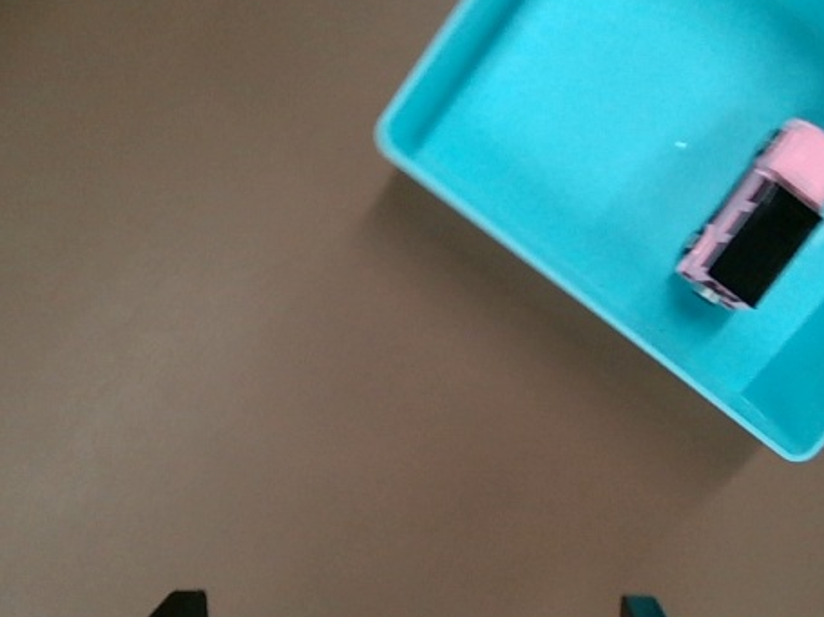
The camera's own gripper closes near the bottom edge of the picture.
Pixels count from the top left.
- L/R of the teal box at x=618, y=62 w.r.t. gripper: right
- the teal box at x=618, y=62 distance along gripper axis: 31.0cm
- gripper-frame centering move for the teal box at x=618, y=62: right by 11.0cm, then up by 21.4cm
